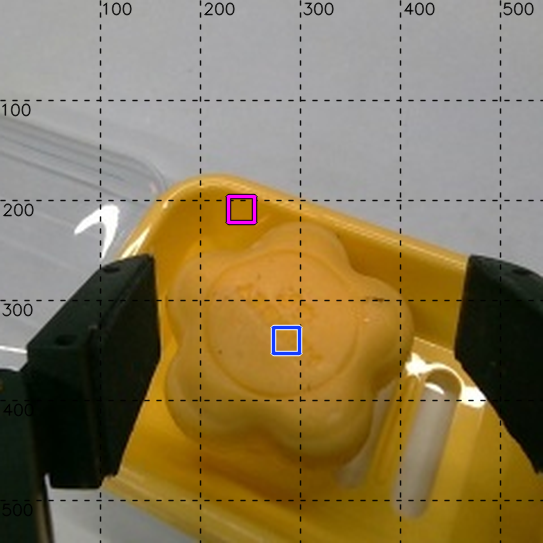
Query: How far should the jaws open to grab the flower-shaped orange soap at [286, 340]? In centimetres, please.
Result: 5.9 centimeters or so.
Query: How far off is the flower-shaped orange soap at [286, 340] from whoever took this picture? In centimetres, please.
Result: Around 11.5 centimeters.
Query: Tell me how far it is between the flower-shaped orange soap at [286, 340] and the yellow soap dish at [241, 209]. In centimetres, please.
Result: Straight line: 5.3 centimeters.
